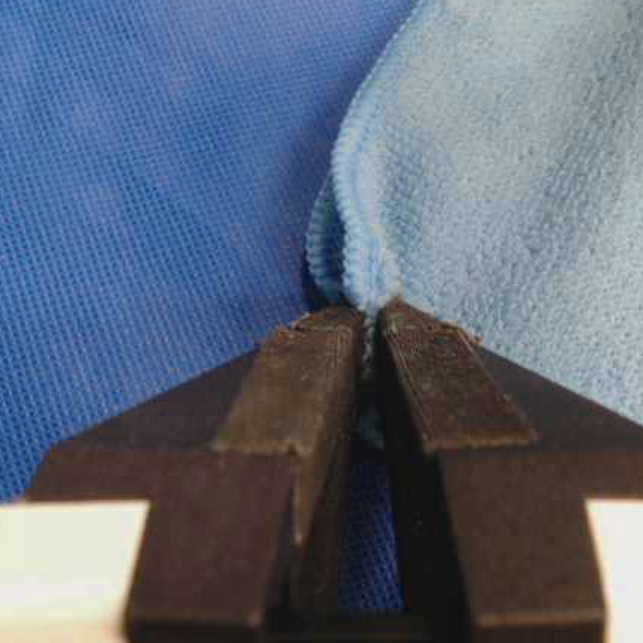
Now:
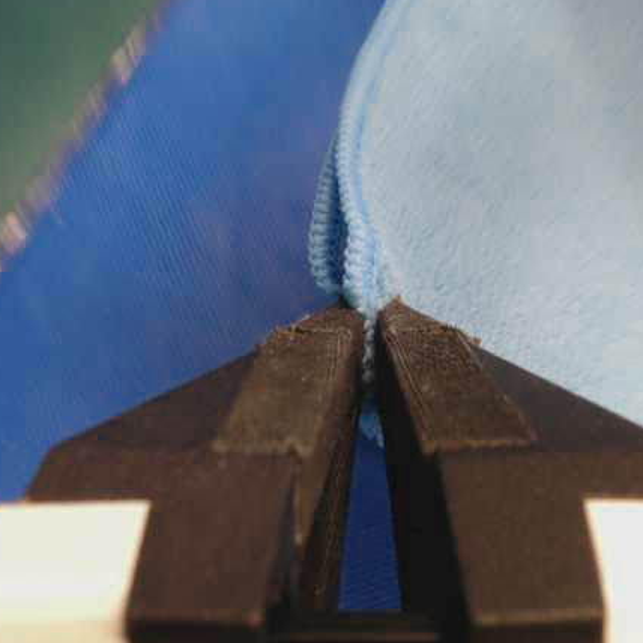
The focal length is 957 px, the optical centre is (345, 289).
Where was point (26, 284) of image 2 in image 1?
out of view
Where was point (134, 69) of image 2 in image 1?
out of view
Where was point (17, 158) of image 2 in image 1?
out of view
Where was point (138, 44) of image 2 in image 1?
out of view
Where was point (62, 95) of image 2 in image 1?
out of view
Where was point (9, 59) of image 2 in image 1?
out of view
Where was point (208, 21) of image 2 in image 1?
out of view
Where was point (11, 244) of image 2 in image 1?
out of view
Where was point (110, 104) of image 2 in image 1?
out of view
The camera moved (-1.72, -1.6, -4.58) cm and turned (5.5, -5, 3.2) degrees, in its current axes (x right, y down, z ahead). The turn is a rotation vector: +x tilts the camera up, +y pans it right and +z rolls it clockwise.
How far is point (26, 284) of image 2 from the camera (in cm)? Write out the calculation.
Match in image 1: out of view, so can't triangulate
Depth ~ 23.7 cm
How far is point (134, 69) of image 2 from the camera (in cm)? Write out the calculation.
Match in image 1: out of view, so can't triangulate
Depth ~ 26.4 cm
